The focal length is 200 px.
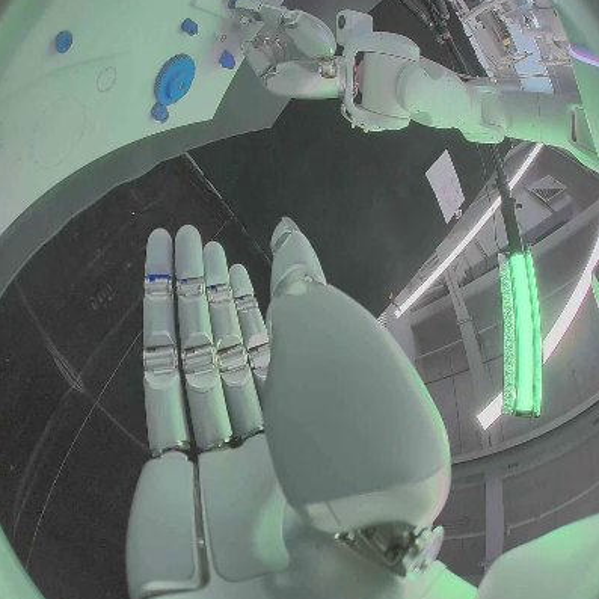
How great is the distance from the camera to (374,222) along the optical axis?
1044 mm

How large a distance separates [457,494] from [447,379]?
1551 mm

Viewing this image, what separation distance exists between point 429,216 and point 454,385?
2.337 metres

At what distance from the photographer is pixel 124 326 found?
0.523 meters

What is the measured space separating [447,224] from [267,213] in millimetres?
1081

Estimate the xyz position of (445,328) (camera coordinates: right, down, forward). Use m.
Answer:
(2.294, 0.350, 2.700)

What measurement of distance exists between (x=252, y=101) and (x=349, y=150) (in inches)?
25.70

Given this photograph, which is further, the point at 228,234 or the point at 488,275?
the point at 488,275

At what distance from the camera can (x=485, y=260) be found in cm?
259.5

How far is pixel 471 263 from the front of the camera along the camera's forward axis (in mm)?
2819

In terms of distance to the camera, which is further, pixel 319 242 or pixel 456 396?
pixel 456 396

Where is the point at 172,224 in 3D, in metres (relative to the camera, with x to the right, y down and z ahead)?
(-0.517, -0.249, 0.723)

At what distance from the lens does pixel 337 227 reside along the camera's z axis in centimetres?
104.4

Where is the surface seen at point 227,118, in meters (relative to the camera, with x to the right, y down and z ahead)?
(-0.165, -0.329, 0.379)

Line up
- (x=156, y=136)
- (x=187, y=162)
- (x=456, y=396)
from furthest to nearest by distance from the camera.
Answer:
(x=456, y=396)
(x=187, y=162)
(x=156, y=136)

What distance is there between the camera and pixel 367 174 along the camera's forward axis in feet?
3.141

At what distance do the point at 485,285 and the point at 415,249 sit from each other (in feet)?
8.089

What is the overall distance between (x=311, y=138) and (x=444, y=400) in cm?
303.8

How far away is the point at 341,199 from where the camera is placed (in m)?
0.999

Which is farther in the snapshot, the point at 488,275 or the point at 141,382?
the point at 488,275

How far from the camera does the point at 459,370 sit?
231.1 cm

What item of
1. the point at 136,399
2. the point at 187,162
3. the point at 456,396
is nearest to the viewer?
the point at 136,399

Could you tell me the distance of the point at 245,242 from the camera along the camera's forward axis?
1012 mm
